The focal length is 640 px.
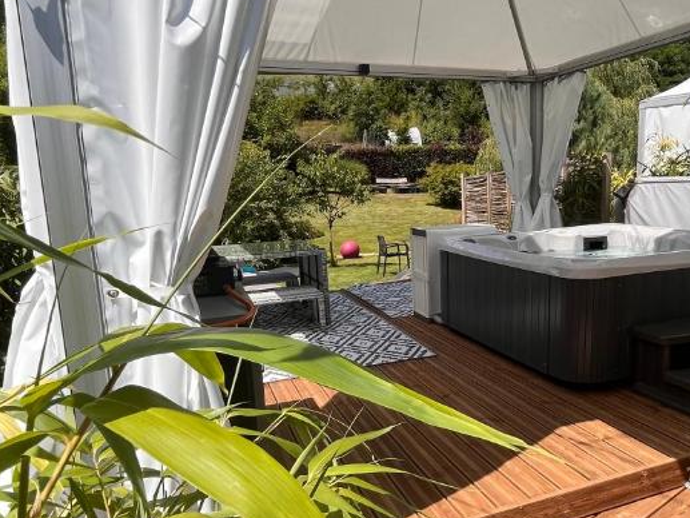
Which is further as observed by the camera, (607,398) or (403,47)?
(403,47)

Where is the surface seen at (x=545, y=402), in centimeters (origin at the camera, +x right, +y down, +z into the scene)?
(112, 80, 344)

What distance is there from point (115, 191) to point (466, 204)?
863 centimetres

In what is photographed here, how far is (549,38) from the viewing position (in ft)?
19.1

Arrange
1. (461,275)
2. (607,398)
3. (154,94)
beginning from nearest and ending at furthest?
(154,94)
(607,398)
(461,275)

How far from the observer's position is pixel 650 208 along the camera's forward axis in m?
5.94

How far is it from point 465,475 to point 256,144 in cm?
612

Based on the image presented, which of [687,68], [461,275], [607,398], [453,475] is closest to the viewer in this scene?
[453,475]

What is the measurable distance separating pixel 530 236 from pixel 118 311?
430 cm

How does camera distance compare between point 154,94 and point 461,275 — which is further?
point 461,275

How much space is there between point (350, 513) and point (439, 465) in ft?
7.03

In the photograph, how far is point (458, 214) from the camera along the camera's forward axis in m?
13.5

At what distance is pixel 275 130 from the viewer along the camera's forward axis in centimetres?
847

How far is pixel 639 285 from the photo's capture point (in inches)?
138

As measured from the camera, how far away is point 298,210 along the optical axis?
8.34 m

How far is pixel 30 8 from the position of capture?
1.71 m

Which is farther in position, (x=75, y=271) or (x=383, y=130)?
(x=383, y=130)

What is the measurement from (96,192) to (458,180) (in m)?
12.5

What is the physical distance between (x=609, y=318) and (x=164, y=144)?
2.67 metres

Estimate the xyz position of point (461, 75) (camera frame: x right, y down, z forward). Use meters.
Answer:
(1.20, -1.84, 6.51)

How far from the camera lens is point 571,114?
6263 mm

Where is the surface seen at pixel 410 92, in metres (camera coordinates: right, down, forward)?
(1.94, -4.66, 18.41)

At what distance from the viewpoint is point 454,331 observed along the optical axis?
5.03 m
